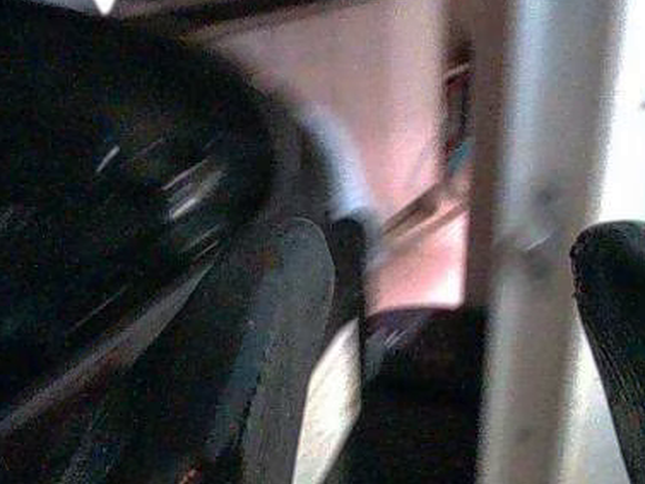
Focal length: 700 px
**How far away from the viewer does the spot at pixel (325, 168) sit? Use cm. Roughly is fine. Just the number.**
27

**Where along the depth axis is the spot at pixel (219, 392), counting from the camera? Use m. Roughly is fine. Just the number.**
0.07

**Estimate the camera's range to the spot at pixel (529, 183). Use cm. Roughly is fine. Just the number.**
32

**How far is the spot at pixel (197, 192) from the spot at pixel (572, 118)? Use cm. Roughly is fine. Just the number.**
16

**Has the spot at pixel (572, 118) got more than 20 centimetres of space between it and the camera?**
yes

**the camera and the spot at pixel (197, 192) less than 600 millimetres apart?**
yes

